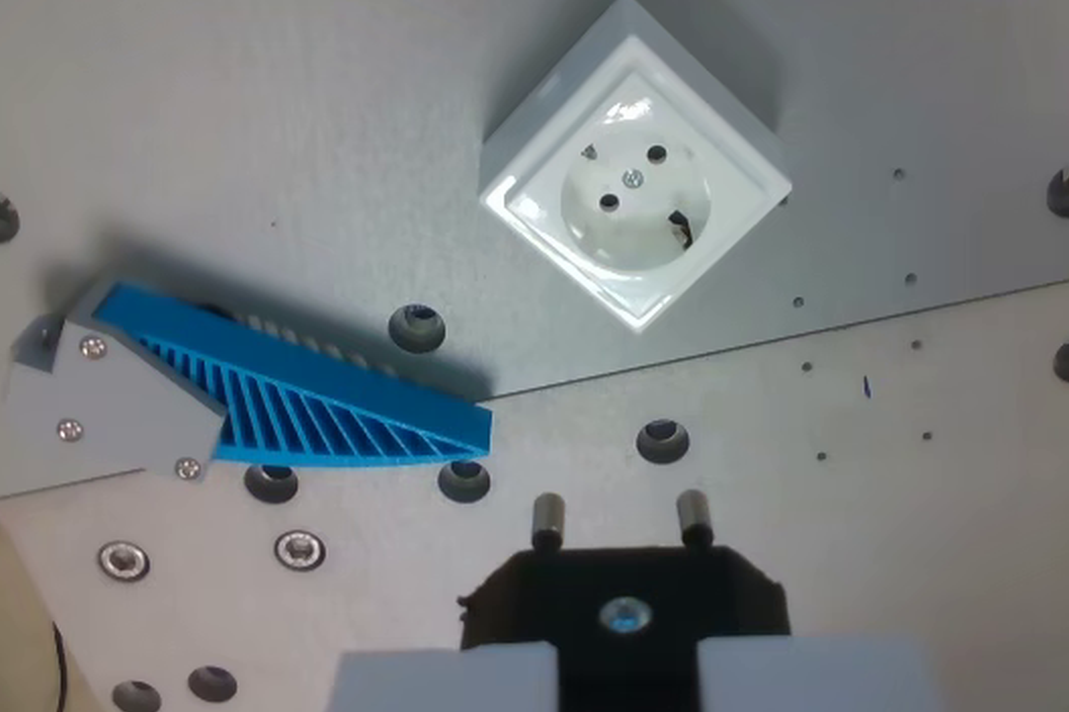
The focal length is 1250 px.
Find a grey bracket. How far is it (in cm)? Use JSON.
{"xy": [92, 399], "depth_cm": 36.3}
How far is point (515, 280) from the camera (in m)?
0.387
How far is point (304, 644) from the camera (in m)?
0.458
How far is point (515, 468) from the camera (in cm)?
42.1
